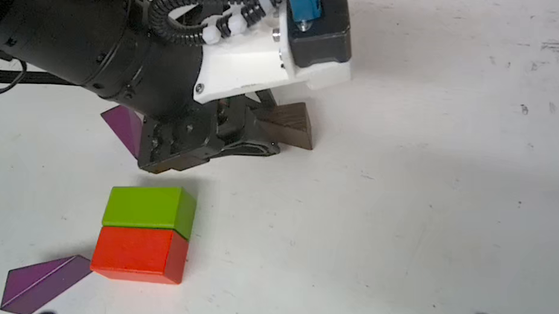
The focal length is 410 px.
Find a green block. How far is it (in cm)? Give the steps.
Pixel: (159, 208)
Edge pixels: (108, 200), (193, 215)
Span in the image = √((193 − 108)² + (215 − 200)²) = 86 px
Physical span ≈ 6.7 cm
Depth = focal length × physical span ÷ span in the image = 410 × 6.7 ÷ 86 = 31.9 cm
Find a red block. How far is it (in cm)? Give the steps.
Pixel: (138, 253)
Edge pixels: (94, 251), (185, 257)
Span in the image = √((185 − 94)² + (257 − 251)²) = 91 px
Physical span ≈ 6.6 cm
Depth = focal length × physical span ÷ span in the image = 410 × 6.6 ÷ 91 = 29.7 cm
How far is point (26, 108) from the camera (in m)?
0.444
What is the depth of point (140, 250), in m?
0.287
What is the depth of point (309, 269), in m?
0.281
